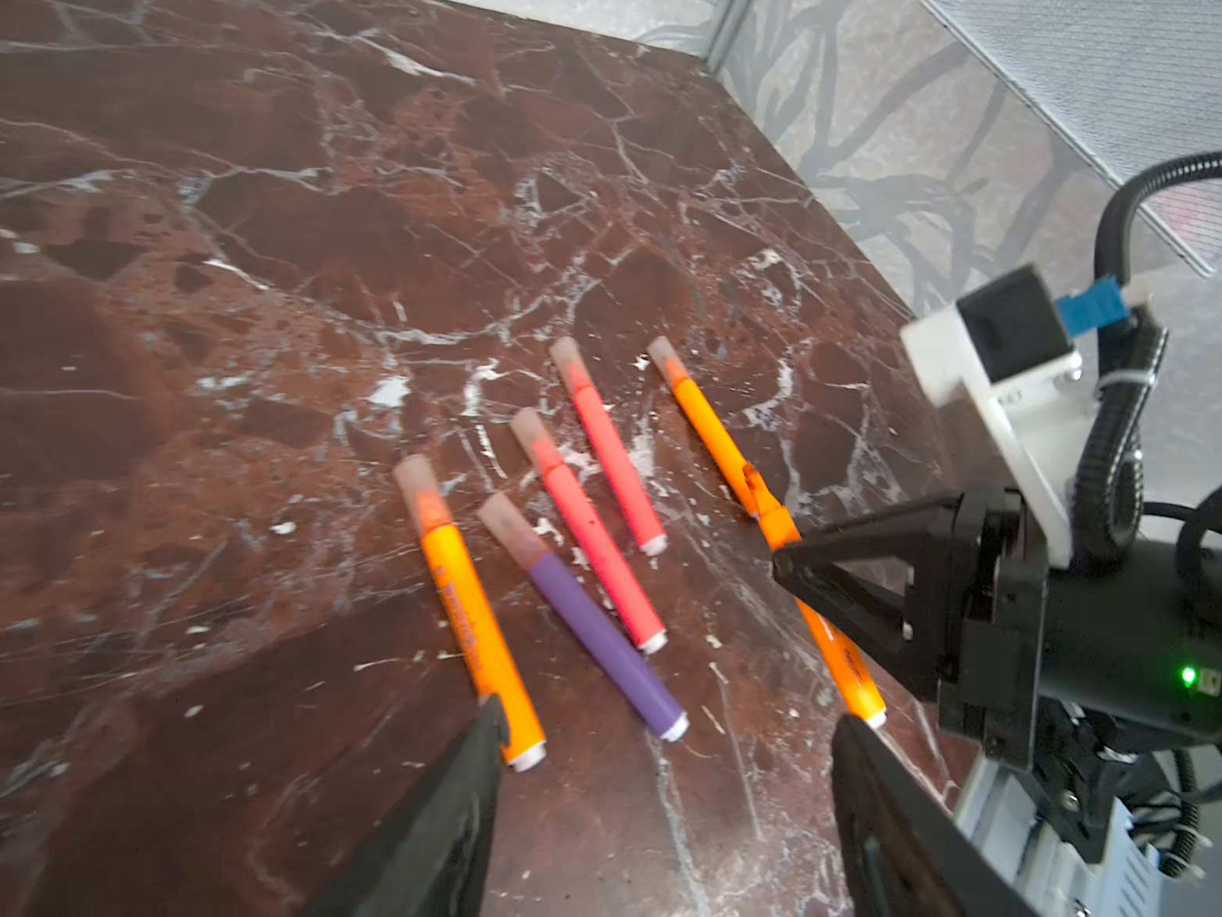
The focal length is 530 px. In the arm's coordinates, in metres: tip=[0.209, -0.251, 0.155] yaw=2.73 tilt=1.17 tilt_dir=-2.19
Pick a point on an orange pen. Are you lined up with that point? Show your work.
Orange pen: at (473, 621)
Where the gripper would land if it went straight down: (485, 818)
Offset right in the picture ≈ -0.020 m
Offset up in the picture ≈ 0.063 m
Picture right, in the arm's axes = (cos(yaw), sin(yaw)) = (cos(2.73), sin(2.73)) = (-0.916, 0.400)
Picture up, in the arm's axes = (-sin(yaw), cos(yaw)) = (-0.400, -0.916)
Move = offset right × picture right + offset up × picture up = -0.020 × (-0.916, 0.400) + 0.063 × (-0.400, -0.916) = (-0.007, -0.066) m
Goal = tip + move = (0.209, -0.251) + (-0.007, -0.066) = (0.202, -0.317) m
Length of the move = √((-0.007)² + (-0.066)²) = 0.066 m
Lined up (within 0.02 m)? 0.066 ≥ 0.02, so no
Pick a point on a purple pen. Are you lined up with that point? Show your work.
Purple pen: at (666, 716)
Where the gripper would land if it went straight down: (485, 818)
Offset right in the picture ≈ 0.069 m
Offset up in the picture ≈ 0.037 m
Picture right, in the arm's axes = (cos(yaw), sin(yaw)) = (cos(2.73), sin(2.73)) = (-0.916, 0.400)
Picture up, in the arm's axes = (-sin(yaw), cos(yaw)) = (-0.400, -0.916)
Move = offset right × picture right + offset up × picture up = 0.069 × (-0.916, 0.400) + 0.037 × (-0.400, -0.916) = (-0.078, -0.006) m
Goal = tip + move = (0.209, -0.251) + (-0.078, -0.006) = (0.131, -0.257) m
Length of the move = √((-0.078)² + (-0.006)²) = 0.078 m
Lined up (within 0.02 m)? 0.078 ≥ 0.02, so no
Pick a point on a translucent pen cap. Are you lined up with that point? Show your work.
Translucent pen cap: at (499, 514)
Where the gripper would land if it went straight down: (485, 818)
Offset right in the picture ≈ -0.018 m (measured parallel to the ground, though from here the point appears right of the landing spot)
Offset up in the picture ≈ 0.111 m
Picture right, in the arm's axes = (cos(yaw), sin(yaw)) = (cos(2.73), sin(2.73)) = (-0.916, 0.400)
Picture up, in the arm's axes = (-sin(yaw), cos(yaw)) = (-0.400, -0.916)
Move = offset right × picture right + offset up × picture up = -0.018 × (-0.916, 0.400) + 0.111 × (-0.400, -0.916) = (-0.028, -0.109) m
Goal = tip + move = (0.209, -0.251) + (-0.028, -0.109) = (0.181, -0.360) m
Length of the move = √((-0.028)² + (-0.109)²) = 0.113 m
Lined up (within 0.02 m)? 0.113 ≥ 0.02, so no
